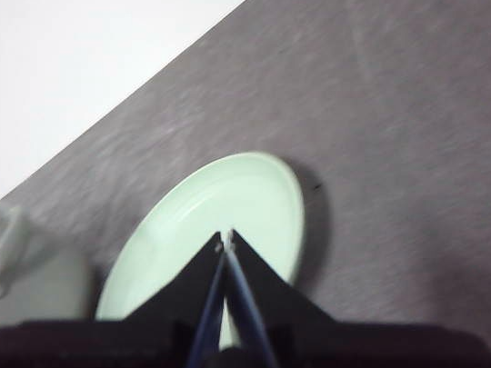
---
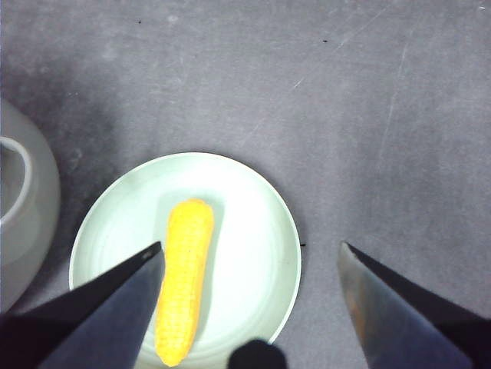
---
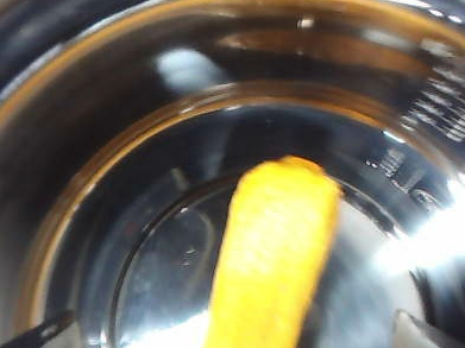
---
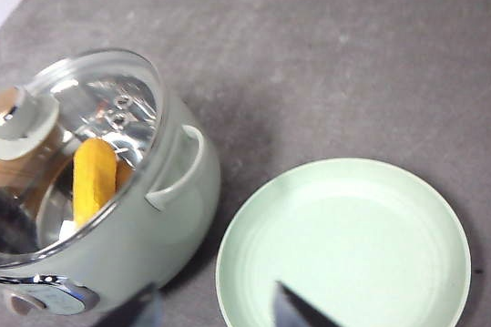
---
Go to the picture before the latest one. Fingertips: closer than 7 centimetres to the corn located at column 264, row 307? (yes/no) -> Yes.
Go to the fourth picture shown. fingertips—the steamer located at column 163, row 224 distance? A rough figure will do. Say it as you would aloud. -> Twenty-two centimetres.
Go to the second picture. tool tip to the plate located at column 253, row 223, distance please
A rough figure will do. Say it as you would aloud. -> Twenty centimetres.
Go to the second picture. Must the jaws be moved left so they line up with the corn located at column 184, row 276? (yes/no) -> Yes.
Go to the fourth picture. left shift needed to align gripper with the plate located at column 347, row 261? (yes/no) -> No.
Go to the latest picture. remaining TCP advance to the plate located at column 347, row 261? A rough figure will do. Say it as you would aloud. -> Twenty centimetres.
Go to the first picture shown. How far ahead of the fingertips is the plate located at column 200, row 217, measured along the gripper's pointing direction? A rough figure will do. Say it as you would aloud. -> Twenty-one centimetres.
